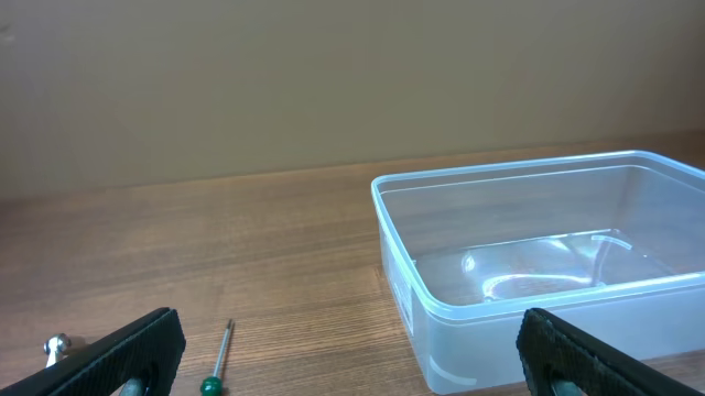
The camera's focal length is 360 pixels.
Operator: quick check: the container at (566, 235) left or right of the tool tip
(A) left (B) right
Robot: (B)
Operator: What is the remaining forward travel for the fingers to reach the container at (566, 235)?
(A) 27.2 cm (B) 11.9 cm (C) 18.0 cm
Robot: (A)
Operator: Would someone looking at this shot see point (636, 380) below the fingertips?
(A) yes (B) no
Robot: (A)
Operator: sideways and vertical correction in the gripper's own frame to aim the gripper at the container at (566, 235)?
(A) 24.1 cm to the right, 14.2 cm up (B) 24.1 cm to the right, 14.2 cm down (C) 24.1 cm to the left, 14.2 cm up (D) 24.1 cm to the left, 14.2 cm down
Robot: (B)
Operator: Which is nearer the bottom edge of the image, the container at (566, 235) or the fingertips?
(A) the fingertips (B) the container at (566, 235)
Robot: (A)
